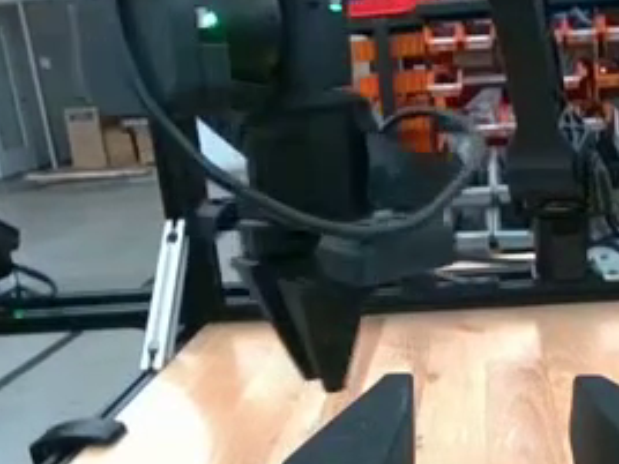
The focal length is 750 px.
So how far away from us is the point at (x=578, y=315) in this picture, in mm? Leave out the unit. 644
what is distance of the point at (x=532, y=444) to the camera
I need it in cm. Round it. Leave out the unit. 44
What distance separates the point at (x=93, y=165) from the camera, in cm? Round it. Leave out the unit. 562
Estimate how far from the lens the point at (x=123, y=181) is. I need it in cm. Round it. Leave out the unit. 559
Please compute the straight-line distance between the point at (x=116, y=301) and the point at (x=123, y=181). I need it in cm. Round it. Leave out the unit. 494
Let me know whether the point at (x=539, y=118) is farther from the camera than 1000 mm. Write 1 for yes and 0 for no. 0
